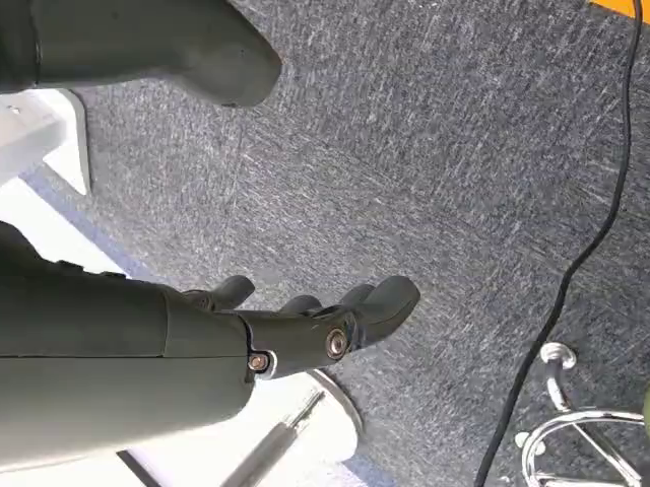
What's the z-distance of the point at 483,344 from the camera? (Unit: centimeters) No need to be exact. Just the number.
71
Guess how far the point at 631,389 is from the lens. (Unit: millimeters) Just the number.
609
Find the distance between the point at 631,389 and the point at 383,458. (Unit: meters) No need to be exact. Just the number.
0.58
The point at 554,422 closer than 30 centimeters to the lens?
nope
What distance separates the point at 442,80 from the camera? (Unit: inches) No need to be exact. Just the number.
22
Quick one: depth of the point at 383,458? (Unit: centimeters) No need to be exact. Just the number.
102
